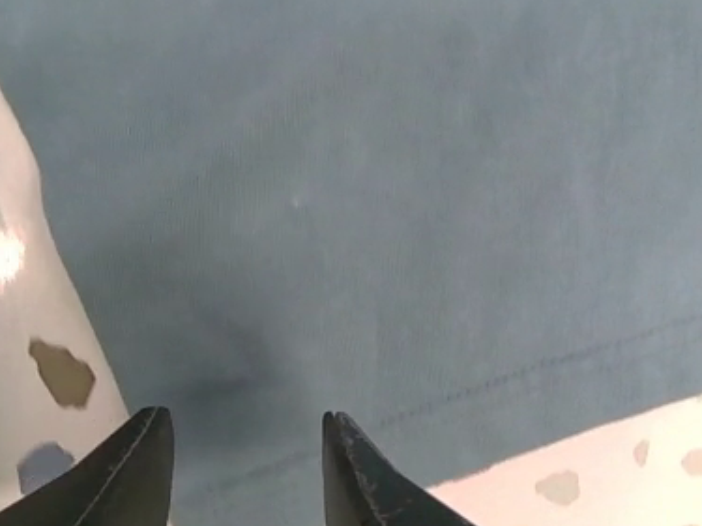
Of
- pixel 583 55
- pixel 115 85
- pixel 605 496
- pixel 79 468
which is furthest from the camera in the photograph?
pixel 605 496

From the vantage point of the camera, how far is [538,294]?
18.8 centimetres

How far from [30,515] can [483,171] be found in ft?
0.407

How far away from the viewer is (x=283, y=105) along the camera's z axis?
156 millimetres

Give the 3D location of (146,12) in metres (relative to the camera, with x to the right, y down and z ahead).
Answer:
(-0.040, -0.049, 0.144)

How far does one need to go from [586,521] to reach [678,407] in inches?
1.65

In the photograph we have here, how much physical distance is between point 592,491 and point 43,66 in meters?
0.181

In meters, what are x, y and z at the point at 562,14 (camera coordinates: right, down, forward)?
(0.046, -0.055, 0.168)

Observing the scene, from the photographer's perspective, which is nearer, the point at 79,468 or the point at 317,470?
the point at 79,468

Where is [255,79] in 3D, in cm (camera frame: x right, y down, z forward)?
(-2.0, -3.8, 15.3)

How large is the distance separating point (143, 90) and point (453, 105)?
0.068 m

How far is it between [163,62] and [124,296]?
2.00 inches

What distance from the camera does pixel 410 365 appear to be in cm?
18.3

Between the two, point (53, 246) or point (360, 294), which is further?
point (360, 294)

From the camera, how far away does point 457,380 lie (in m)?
0.188

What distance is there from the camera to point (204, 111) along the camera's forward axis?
15.2 centimetres

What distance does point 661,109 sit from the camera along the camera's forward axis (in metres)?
0.182

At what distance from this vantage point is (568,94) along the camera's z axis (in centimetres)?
17.4

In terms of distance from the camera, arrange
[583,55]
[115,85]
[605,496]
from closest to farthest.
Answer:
[115,85] < [583,55] < [605,496]

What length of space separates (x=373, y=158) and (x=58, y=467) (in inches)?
4.06

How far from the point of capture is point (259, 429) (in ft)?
0.581

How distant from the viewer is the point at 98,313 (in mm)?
158

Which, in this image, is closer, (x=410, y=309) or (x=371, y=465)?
(x=371, y=465)
